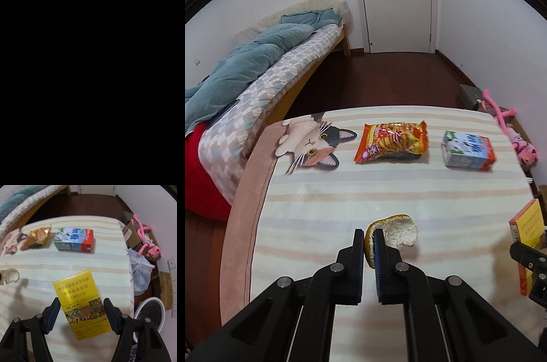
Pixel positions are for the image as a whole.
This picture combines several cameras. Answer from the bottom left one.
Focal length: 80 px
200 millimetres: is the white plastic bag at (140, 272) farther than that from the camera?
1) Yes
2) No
1
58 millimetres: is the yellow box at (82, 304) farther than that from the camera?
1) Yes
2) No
1
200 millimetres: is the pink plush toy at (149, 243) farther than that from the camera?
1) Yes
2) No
1
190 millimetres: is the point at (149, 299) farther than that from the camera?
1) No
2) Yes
2
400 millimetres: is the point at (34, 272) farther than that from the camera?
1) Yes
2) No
2
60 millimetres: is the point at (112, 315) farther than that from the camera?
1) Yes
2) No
1
